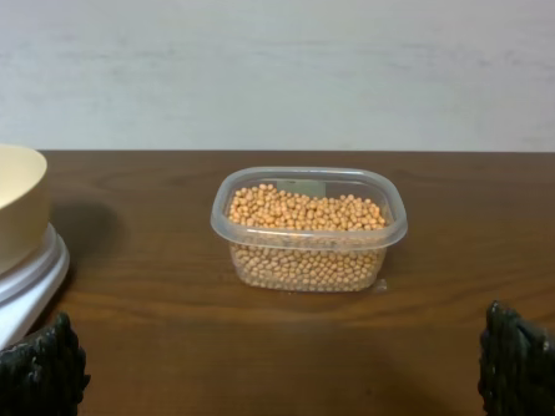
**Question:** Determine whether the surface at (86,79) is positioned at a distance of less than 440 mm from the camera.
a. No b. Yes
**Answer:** a.

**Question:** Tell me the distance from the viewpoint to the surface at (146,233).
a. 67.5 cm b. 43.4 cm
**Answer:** b.

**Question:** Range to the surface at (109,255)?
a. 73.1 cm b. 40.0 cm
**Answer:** b.

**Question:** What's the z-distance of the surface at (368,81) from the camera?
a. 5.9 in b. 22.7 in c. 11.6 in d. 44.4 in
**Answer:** b.

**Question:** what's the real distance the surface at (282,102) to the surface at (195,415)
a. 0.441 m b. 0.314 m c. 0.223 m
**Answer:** a.

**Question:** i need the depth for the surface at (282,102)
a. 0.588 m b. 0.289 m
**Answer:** a.

